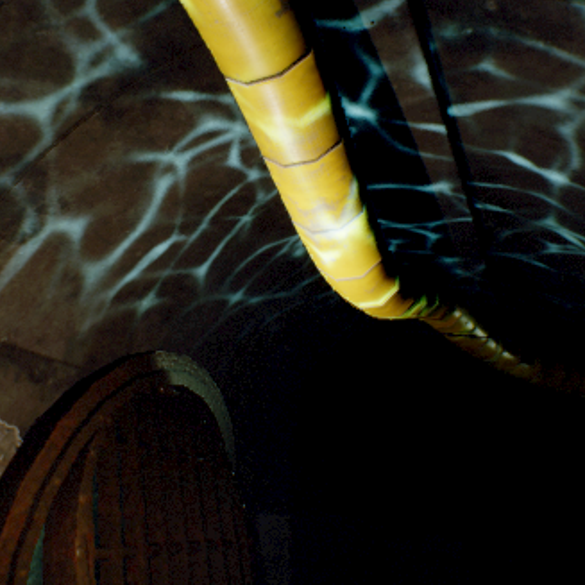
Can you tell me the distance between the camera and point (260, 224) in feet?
15.0

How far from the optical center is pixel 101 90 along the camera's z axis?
2923 millimetres

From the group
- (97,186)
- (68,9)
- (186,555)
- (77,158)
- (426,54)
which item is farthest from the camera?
(186,555)

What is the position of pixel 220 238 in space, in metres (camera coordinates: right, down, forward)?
(-0.58, -0.44, 4.52)

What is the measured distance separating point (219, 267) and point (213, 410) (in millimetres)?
1593

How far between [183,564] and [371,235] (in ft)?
10.7

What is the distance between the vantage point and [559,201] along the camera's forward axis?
3.71 metres

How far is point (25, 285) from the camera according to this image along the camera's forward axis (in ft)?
11.6

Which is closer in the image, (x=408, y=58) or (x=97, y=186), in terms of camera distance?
(x=408, y=58)

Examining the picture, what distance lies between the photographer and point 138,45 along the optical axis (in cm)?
276

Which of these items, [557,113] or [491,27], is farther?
[557,113]

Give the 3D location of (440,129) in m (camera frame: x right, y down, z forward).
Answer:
(0.82, -0.93, 3.22)

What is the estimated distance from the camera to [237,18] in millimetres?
1965

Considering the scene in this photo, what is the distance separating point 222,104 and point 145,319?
6.64 ft

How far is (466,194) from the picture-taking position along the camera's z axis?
13.0 ft

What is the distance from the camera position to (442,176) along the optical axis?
12.2 ft

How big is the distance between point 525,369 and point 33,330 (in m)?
5.91

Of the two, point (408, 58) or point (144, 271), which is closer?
point (408, 58)

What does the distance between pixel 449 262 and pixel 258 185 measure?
1988 mm

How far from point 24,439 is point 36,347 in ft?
2.04

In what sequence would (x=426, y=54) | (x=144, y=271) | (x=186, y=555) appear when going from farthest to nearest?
(x=186, y=555), (x=144, y=271), (x=426, y=54)

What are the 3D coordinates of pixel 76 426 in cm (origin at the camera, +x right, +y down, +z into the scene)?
(-153, 92, 404)

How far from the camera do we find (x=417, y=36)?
2531mm
